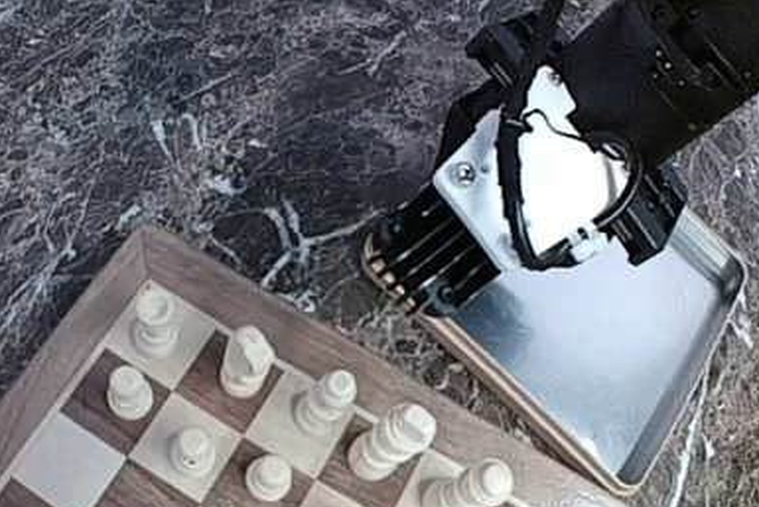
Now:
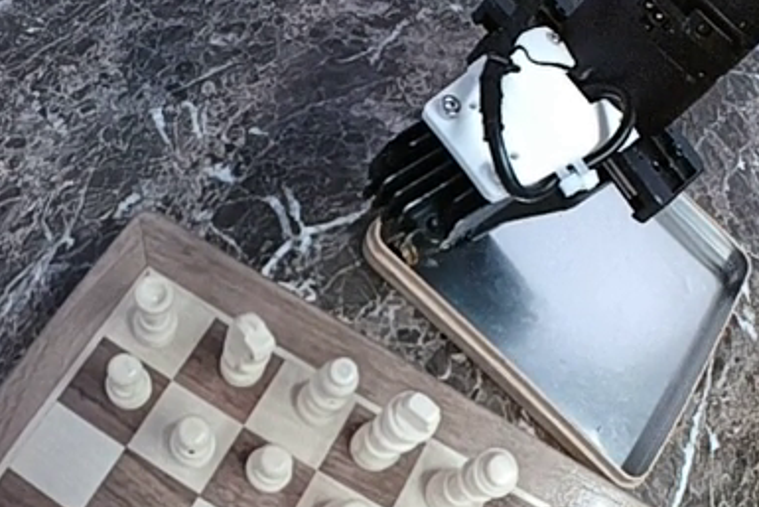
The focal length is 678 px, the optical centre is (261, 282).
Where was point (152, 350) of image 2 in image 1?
[153, 361]
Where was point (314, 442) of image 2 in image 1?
[313, 452]
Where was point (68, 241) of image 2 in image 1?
[69, 253]
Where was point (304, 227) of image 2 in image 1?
[303, 239]
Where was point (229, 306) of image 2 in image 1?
[229, 318]
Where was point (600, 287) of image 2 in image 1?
[596, 296]
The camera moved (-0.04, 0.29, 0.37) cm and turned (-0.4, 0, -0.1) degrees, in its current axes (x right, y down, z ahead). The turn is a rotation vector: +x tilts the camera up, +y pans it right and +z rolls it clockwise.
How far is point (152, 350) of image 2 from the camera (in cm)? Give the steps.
Same point in image 1: (153, 361)
Lens distortion: small
Corrected for the turn = (153, 361) rotated by (0.4, 0, 0.1) degrees = (153, 356)
Shift in y = 356 - 350 = 6 px, too small to triangulate
Estimated depth ≈ 24.7 cm
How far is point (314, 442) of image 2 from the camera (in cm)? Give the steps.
Same point in image 1: (313, 452)
Lens distortion: small
Corrected for the turn = (313, 452) rotated by (0.4, 0, 0.1) degrees = (313, 447)
Shift in y = 447 - 442 = 5 px, too small to triangulate
Estimated depth ≈ 23.8 cm
